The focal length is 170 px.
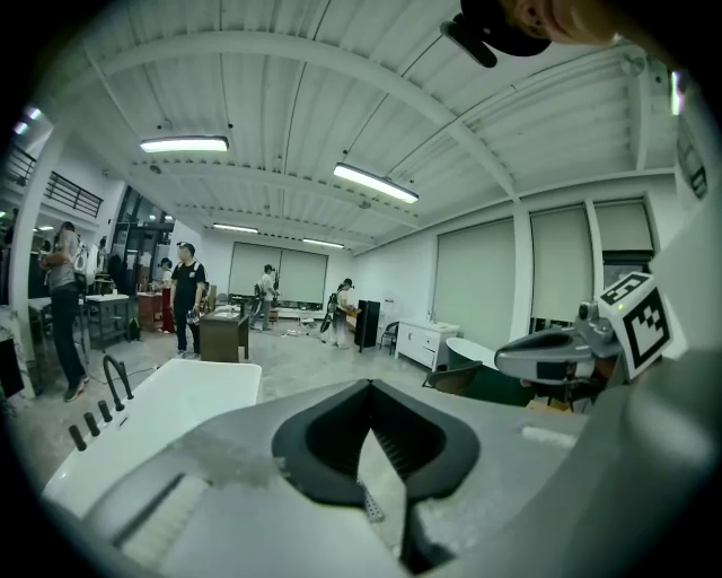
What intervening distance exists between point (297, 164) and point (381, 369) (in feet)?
10.761

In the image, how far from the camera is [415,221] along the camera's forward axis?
3.189m

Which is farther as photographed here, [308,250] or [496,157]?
[308,250]

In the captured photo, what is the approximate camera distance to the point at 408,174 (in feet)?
6.563

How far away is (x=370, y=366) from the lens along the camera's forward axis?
264.3 centimetres

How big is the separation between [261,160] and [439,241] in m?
3.344

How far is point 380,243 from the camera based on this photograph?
450.6 centimetres

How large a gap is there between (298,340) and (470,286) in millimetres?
3615

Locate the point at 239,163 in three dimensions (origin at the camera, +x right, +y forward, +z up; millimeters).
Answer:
(-1788, 1754, 1836)

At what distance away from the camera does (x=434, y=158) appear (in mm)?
1625

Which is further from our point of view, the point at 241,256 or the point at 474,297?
the point at 241,256

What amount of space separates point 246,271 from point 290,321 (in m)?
2.139

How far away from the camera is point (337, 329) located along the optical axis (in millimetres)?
3492

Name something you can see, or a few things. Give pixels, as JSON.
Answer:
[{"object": "mat", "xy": [372, 505]}]

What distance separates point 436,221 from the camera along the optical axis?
2849 mm

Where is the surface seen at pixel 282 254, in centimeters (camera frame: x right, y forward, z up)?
(-237.1, 456.6, 106.0)

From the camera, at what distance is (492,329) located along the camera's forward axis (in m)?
2.126

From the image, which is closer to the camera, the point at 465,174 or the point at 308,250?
the point at 465,174
